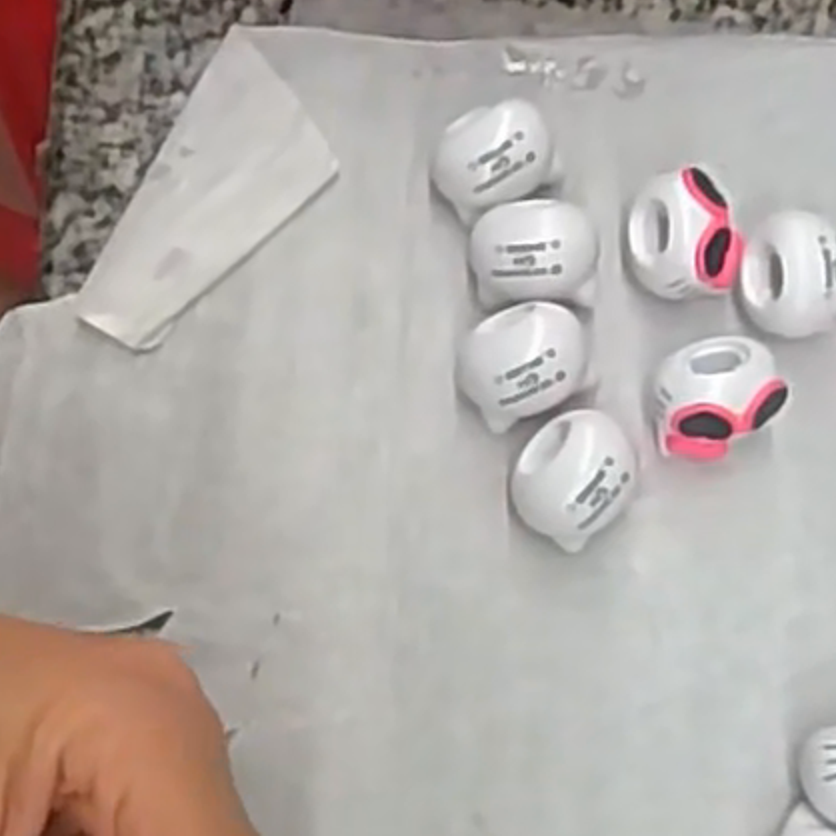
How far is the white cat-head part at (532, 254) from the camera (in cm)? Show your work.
Endpoints: (467, 254), (598, 254)
Physical size ≈ 2.7 cm
Size in the image = 598 - 467 = 131 px
Focal length ≈ 1350 px
Distance = focal length * physical size / size in the image = 1350 * 2.7 / 131 = 27.8 cm
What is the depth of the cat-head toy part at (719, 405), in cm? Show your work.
Endpoints: (652, 396), (788, 396)
Physical size ≈ 2.7 cm
Size in the image = 788 - 652 = 136 px
Distance = focal length * physical size / size in the image = 1350 * 2.7 / 136 = 26.8 cm
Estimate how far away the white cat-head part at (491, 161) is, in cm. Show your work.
Endpoints: (433, 155), (552, 154)
Physical size ≈ 2.5 cm
Size in the image = sqrt((552 - 433)^2 + (155 - 154)^2) = 119 px
Distance = focal length * physical size / size in the image = 1350 * 2.5 / 119 = 28.4 cm
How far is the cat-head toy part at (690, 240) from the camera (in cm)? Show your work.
Endpoints: (684, 166), (684, 299)
Physical size ≈ 2.7 cm
Size in the image = 299 - 166 = 133 px
Distance = focal length * physical size / size in the image = 1350 * 2.7 / 133 = 27.4 cm
